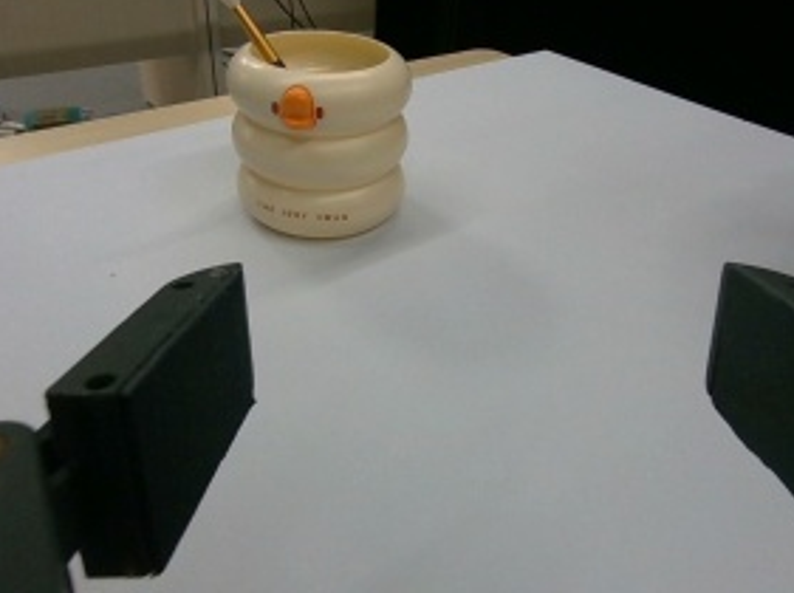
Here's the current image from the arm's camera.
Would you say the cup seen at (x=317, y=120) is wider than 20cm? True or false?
false
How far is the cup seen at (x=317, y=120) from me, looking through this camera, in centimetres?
about 31.2cm
